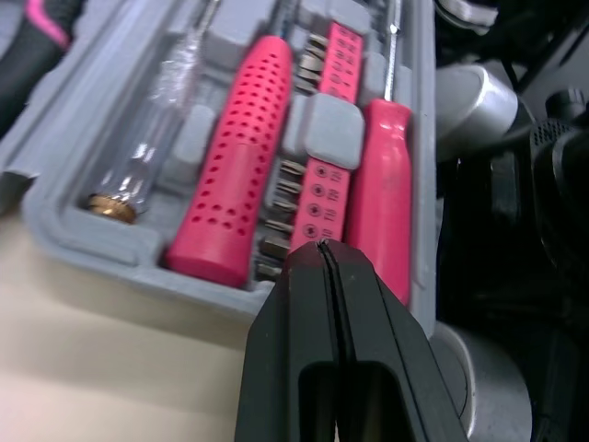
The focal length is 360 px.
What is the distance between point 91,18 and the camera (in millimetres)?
115

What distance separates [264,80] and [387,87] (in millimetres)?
58

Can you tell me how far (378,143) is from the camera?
13.2 centimetres

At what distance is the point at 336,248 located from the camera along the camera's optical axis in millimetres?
83

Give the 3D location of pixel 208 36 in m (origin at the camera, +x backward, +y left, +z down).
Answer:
(-0.134, 0.031, -0.070)

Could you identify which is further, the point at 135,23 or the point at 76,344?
the point at 135,23

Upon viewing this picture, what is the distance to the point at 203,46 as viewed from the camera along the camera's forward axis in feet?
0.43

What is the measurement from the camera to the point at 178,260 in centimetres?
9.5

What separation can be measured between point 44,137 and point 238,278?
0.07 meters

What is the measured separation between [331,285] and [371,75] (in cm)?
11.4

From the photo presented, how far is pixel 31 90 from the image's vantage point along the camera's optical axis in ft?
0.34

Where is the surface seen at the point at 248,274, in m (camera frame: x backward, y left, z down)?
(-0.101, 0.012, 0.015)

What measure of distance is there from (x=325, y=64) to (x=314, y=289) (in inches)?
4.35

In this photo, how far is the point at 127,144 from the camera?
11.1 cm

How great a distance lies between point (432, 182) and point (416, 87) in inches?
1.99

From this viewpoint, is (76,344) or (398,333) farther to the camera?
(76,344)

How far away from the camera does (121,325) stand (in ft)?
0.33

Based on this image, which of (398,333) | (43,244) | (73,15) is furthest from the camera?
(73,15)

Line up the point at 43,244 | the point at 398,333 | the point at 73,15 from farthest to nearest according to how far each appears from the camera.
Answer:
the point at 73,15 → the point at 43,244 → the point at 398,333

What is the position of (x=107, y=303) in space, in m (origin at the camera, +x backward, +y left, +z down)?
(-0.099, 0.051, 0.022)

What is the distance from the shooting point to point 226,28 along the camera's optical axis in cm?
13.8

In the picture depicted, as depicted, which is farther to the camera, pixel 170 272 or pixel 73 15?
pixel 73 15

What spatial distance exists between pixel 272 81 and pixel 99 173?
65 mm
